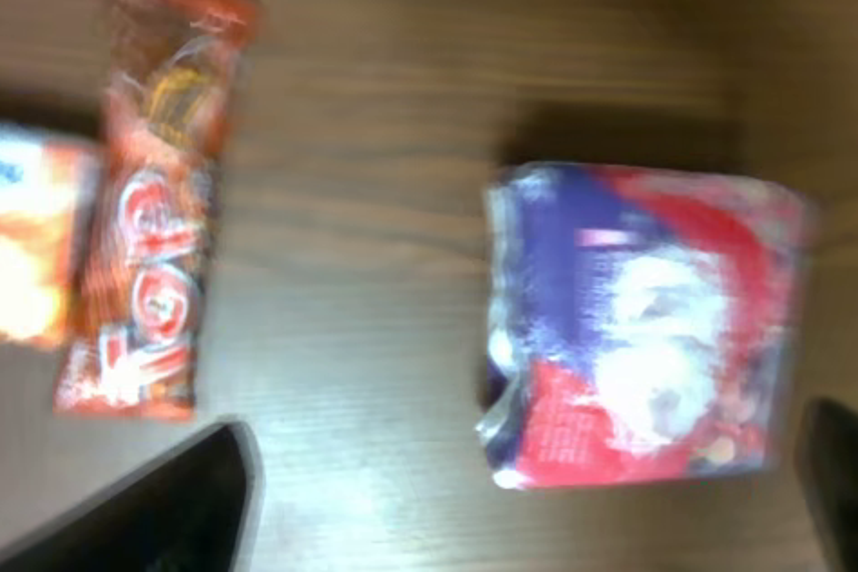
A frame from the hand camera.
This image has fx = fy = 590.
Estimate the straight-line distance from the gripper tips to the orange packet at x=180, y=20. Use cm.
21.6 centimetres.
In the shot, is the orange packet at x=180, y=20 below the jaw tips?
No.
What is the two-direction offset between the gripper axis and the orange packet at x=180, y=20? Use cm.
12.7 centimetres to the left / 5.6 centimetres up.
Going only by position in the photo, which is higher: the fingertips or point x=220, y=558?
The fingertips.
